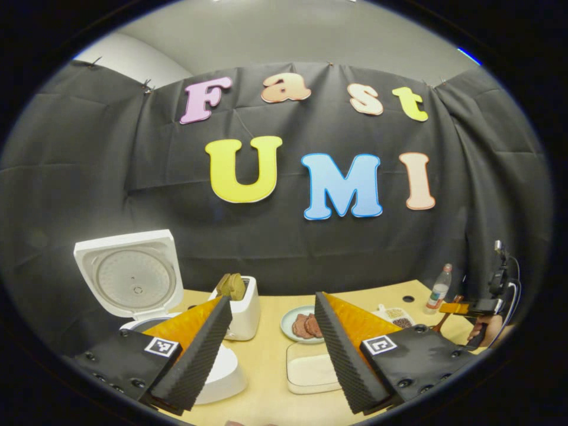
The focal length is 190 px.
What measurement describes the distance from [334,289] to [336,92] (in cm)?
113.1

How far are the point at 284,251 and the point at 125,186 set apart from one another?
968 mm

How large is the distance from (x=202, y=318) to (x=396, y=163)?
0.96 meters

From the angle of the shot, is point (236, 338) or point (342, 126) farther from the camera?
point (342, 126)

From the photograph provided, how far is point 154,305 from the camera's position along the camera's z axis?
0.38 metres

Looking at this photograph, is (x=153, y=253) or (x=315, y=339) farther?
(x=315, y=339)

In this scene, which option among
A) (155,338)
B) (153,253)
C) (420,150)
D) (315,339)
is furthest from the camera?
(420,150)

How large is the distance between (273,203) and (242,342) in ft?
2.16

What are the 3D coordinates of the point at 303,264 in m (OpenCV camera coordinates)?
(0.097, 0.278, 0.864)

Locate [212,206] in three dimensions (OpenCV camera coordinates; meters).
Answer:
(-0.340, -0.034, 0.850)

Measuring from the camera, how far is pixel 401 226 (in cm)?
79.4

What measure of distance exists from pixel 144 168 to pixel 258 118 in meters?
0.70

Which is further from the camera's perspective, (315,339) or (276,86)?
(276,86)

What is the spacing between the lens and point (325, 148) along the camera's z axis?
79.8cm

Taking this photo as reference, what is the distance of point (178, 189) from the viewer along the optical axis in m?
0.84

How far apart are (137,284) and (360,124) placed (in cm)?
109.3

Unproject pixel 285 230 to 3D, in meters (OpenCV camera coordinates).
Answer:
(0.007, 0.090, 0.852)

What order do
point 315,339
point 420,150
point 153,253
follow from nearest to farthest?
point 153,253 → point 315,339 → point 420,150

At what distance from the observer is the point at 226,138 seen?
820mm

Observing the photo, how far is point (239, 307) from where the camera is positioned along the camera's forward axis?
48.7 centimetres

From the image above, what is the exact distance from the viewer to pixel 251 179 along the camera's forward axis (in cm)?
84.8

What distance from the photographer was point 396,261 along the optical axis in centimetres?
81.8

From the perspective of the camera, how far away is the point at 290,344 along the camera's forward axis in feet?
1.58
